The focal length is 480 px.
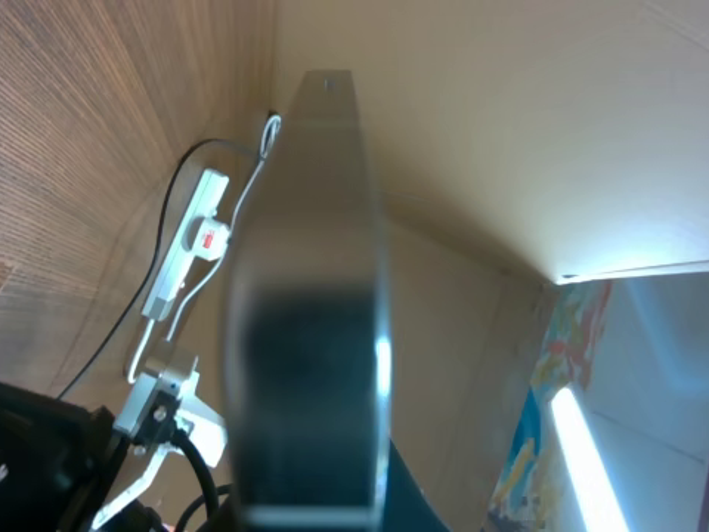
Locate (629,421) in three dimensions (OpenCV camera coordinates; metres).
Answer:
(1.515, 0.858, 2.669)

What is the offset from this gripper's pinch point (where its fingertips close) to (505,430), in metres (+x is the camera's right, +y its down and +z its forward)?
(0.343, 0.335, 0.987)

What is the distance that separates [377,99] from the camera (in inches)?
25.61

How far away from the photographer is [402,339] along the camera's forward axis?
3.491 feet

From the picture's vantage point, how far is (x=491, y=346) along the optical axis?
3.599ft

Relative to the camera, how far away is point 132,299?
0.52 m

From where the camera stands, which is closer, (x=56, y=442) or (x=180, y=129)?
(x=56, y=442)

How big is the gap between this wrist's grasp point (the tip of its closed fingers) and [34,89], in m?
0.22

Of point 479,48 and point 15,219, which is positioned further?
point 479,48

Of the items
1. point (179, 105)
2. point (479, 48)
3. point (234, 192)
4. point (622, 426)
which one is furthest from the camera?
point (622, 426)

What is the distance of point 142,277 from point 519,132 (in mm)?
480

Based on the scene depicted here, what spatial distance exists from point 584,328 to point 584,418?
0.54m

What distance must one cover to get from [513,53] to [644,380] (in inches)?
110.96

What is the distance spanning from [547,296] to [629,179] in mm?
570

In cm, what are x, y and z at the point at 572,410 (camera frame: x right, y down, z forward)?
(112.7, 74.7, 250.8)

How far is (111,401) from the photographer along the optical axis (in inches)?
25.25

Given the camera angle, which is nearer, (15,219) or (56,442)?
(56,442)

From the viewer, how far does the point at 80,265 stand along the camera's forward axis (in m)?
0.35

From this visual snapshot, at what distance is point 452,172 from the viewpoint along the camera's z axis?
761 millimetres

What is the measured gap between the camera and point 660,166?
1.830 ft

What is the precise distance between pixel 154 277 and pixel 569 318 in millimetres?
2712

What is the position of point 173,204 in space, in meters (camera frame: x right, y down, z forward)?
(-0.199, -0.067, 0.519)

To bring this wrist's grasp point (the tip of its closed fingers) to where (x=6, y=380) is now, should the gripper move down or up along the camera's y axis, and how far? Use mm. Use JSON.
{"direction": "down", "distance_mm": 43}

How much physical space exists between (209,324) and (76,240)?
2.343ft

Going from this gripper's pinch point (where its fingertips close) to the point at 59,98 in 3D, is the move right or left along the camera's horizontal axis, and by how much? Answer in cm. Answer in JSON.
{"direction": "left", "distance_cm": 14.5}

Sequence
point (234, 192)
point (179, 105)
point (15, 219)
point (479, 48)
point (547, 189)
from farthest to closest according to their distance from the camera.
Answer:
1. point (234, 192)
2. point (547, 189)
3. point (479, 48)
4. point (179, 105)
5. point (15, 219)

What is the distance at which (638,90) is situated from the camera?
0.47m
